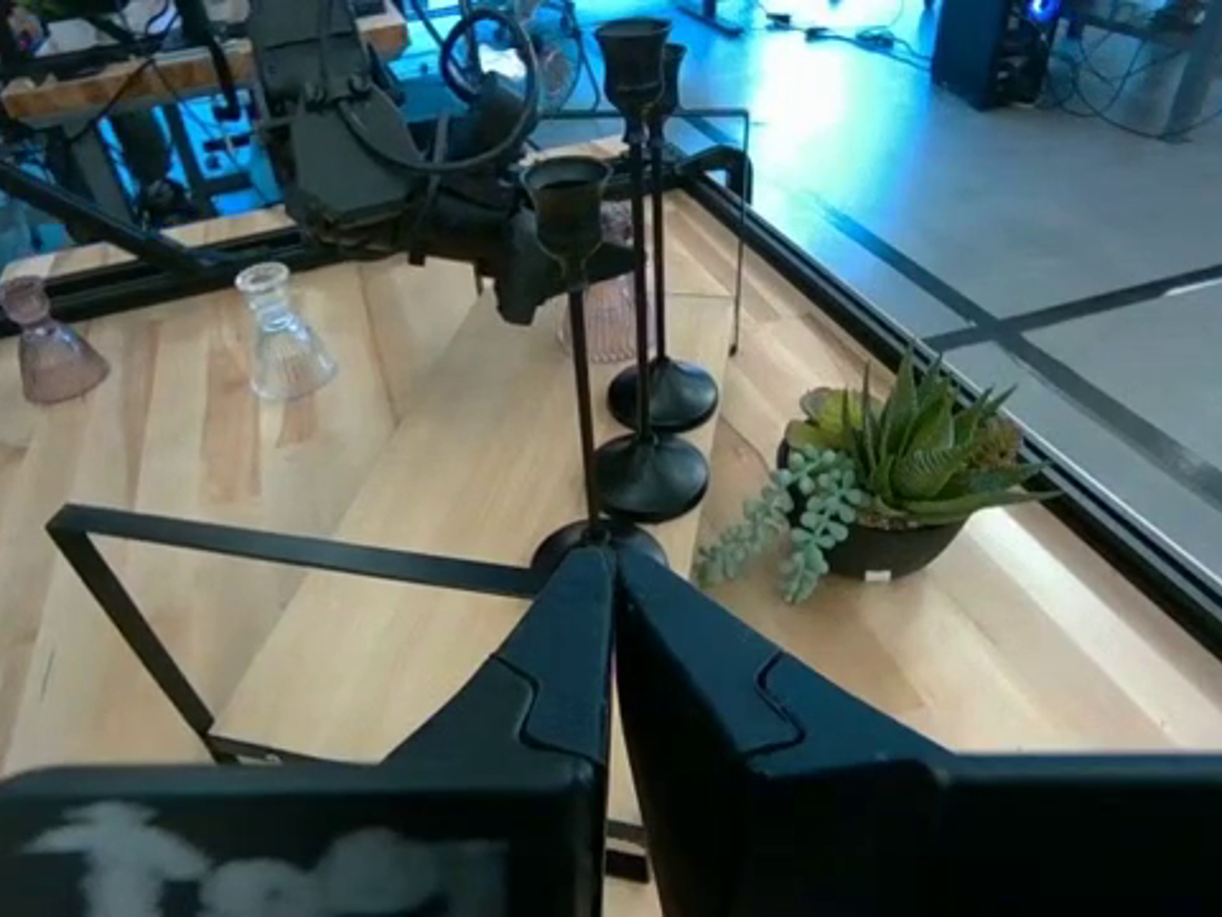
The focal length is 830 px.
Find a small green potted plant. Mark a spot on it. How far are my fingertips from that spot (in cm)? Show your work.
Where the fingertips would meet: pixel (624, 600), depth: about 10.9 cm
Small green potted plant: pixel (897, 462), depth: about 39.4 cm
Forward = object depth - fingertip depth = 39.4 - 10.9 = 28.5 cm
Right of the fingertips: about 15.8 cm
Down from the fingertips: about -1.7 cm
Straight-line distance = sqrt(forward^2 + right^2 + down^2) = sqrt(28.5^2 + 15.8^2 + (-1.7)^2) = 32.6 cm
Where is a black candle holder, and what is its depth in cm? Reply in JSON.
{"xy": [563, 182], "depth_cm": 36.5}
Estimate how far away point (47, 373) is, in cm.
67.3
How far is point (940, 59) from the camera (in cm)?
347.2
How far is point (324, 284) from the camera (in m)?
0.79
